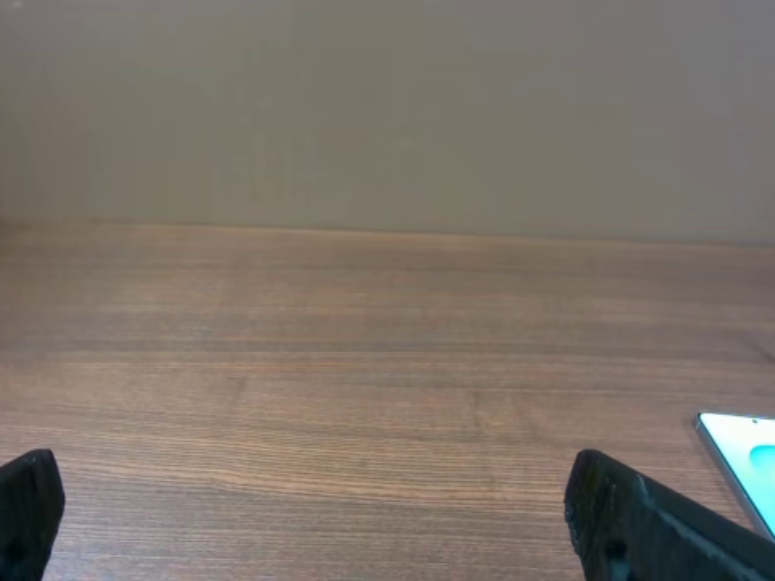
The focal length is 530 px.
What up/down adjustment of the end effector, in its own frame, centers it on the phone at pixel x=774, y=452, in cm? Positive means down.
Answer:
15.6
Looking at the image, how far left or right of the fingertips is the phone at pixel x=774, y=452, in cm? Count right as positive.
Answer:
27.9
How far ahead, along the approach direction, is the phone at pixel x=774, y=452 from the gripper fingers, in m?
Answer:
0.172
